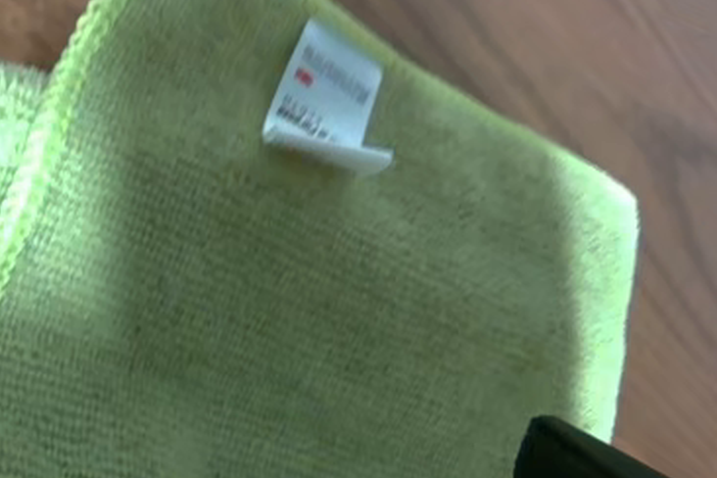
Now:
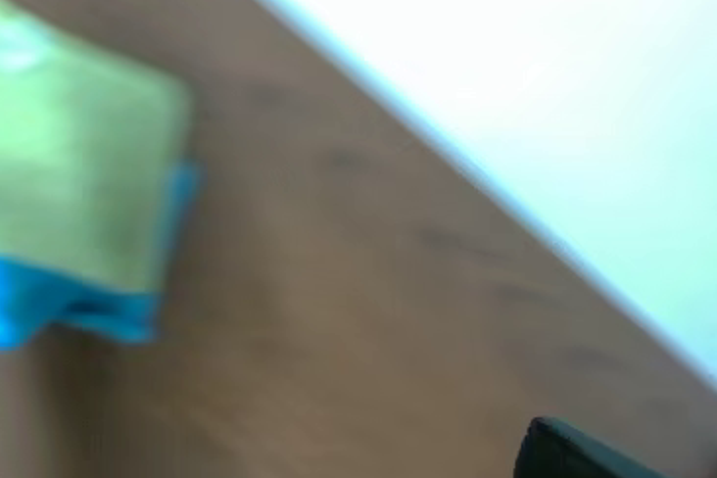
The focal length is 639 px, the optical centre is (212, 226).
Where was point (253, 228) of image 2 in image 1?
[669, 429]
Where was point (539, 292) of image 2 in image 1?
out of view
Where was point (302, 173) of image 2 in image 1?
out of view
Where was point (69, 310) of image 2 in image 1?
out of view
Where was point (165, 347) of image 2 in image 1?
out of view
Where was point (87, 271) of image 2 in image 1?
out of view
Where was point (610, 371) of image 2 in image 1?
out of view
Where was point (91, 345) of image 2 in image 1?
out of view
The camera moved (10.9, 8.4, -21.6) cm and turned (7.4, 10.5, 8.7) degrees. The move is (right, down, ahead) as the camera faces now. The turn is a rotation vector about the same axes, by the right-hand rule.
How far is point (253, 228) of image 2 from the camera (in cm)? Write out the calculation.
In image 1: (669, 429)
Lens distortion: small
Corrected for the turn = (669, 429) rotated by (-7.4, -10.5, -8.7) degrees = (554, 436)
Disparity in x = 554 - 253 = 301 px
Pixels from centre = 554 - 212 = 342 px
Depth = (focal length × move right - pixels from centre × move ahead) / disparity = (639 × 10.9 - 342 × (-21.6)) / 301 = (6965.1 - (-7387.2)) / 301 = 14352.3 / 301 = 47.7 cm
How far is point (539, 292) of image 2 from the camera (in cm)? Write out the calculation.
In image 1: out of view, so can't triangulate
Estimated depth ≈ 62.1 cm
